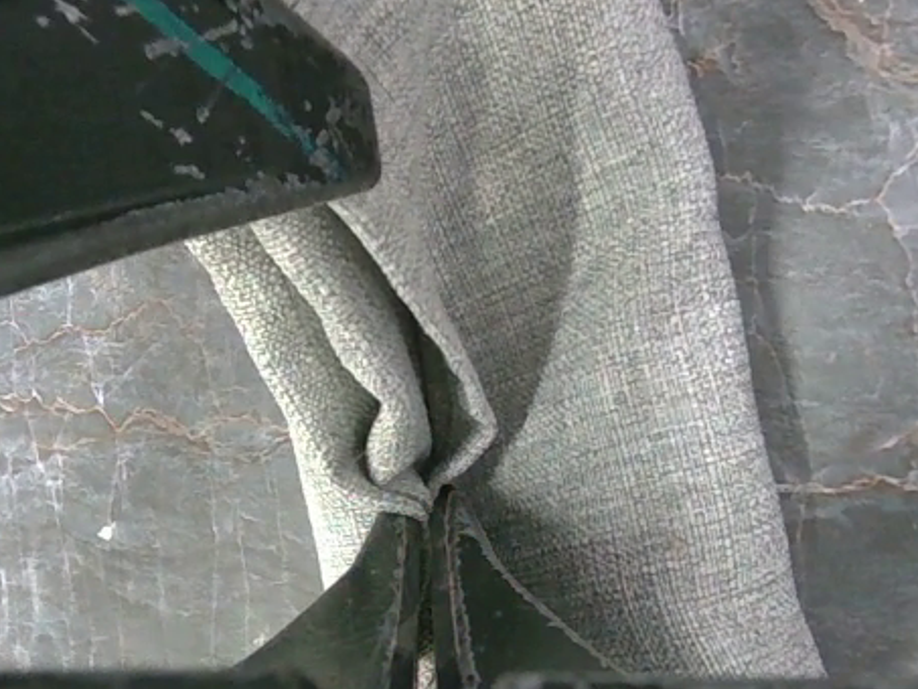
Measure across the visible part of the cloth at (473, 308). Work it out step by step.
Real size ≈ 7.3 cm
Edge pixels: (254, 357), (723, 254)
Size in the image = √((723 − 254)² + (357 − 254)²) = 480 px
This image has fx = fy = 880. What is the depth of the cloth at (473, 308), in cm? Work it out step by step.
Depth = focal length × real size ÷ size in the image = 880 × 7.3 ÷ 480 = 13.4 cm
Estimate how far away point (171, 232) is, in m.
0.080
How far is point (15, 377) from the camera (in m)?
0.230
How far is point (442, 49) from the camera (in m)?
0.136
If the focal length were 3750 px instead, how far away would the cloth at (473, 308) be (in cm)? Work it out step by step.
Depth = focal length × real size ÷ size in the image = 3750 × 7.3 ÷ 480 = 57.0 cm
